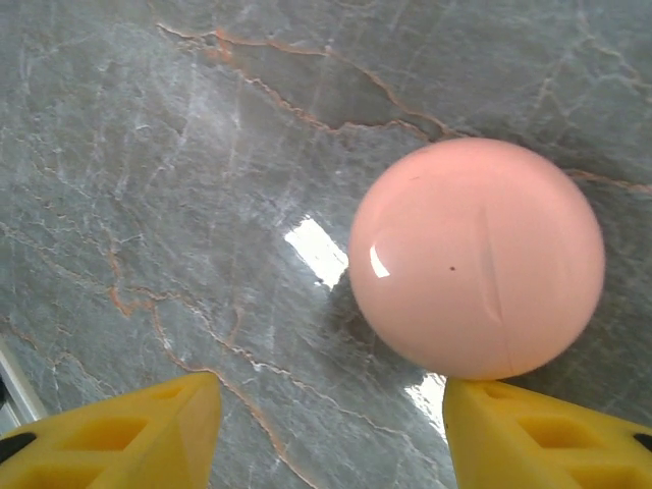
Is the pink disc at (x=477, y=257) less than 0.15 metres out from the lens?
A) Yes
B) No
A) Yes
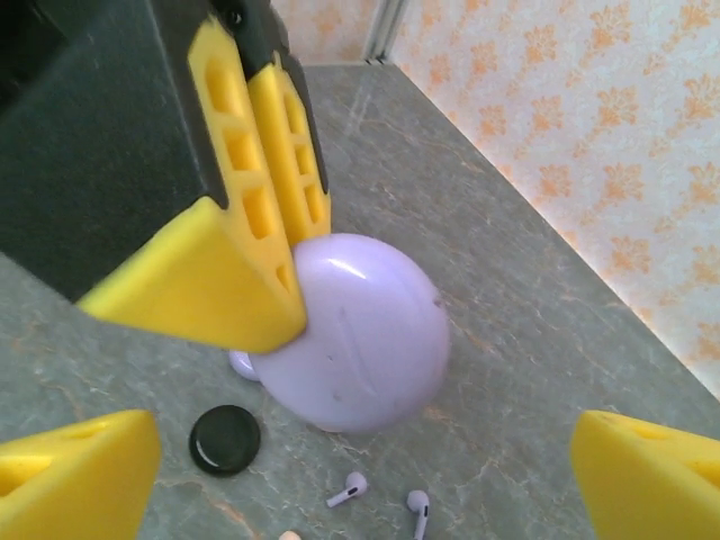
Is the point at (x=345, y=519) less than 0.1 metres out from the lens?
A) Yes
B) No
B) No
